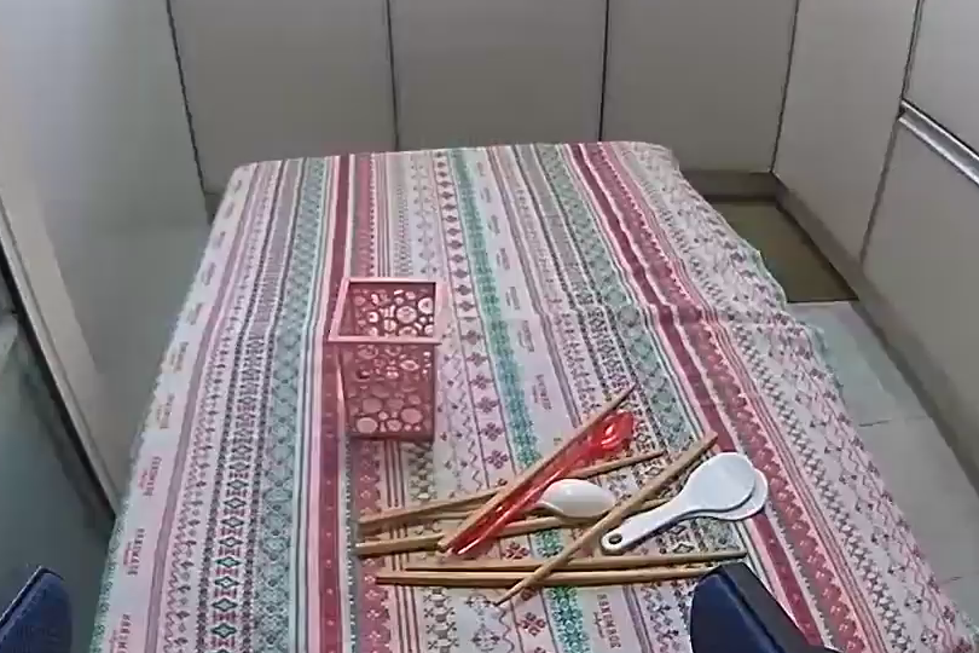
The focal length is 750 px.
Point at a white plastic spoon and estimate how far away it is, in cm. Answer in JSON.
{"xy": [726, 489], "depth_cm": 50.6}
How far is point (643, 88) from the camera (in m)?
1.329
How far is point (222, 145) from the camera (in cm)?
140.8
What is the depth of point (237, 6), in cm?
122.9
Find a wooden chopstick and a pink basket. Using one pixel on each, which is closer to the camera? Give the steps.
Wooden chopstick: at (592, 532), depth ≈ 48.3 cm
Pink basket: at (384, 389), depth ≈ 54.3 cm
Comparison: 48.3 < 54.3
Closer: wooden chopstick
